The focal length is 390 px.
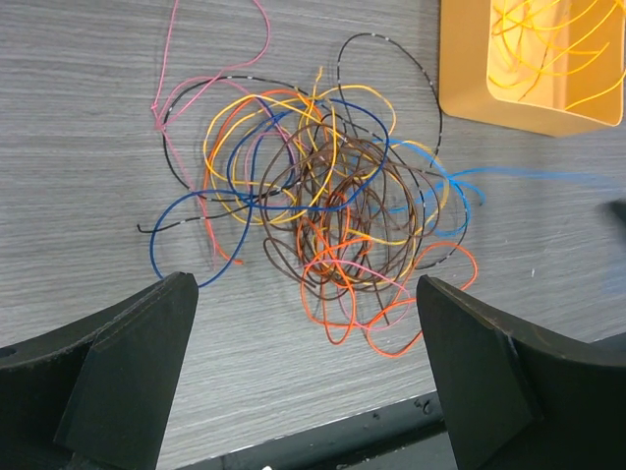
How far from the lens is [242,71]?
283 millimetres

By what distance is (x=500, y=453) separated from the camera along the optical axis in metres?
0.085

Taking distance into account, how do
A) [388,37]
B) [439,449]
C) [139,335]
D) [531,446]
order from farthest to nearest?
[439,449]
[388,37]
[139,335]
[531,446]

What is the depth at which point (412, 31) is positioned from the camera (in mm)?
343

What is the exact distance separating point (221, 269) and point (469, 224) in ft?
0.790

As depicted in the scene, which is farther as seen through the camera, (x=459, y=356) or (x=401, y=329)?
(x=401, y=329)

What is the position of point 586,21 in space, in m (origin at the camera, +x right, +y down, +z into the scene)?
(0.289, -0.226, 0.405)

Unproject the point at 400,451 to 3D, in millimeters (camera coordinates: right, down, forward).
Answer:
(80, 198, 348)

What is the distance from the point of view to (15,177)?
0.754ft

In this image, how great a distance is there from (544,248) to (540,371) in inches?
16.15

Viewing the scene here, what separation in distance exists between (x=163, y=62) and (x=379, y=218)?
0.664ft

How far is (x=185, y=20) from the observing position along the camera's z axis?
26.7cm

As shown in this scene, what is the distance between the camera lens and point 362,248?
1.064 ft

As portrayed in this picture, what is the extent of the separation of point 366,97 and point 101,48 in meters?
0.197

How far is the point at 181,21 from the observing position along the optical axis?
266mm

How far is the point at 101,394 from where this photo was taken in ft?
0.270

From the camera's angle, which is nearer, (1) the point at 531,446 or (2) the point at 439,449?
(1) the point at 531,446

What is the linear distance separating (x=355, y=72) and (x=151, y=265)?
0.221 metres

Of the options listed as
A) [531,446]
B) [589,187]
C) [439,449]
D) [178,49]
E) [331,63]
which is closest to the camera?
[531,446]

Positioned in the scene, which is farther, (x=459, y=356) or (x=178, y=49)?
(x=178, y=49)

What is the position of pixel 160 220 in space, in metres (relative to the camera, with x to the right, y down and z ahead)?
(-0.103, -0.010, 0.262)

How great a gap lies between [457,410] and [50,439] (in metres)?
0.098

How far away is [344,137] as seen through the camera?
1.031ft
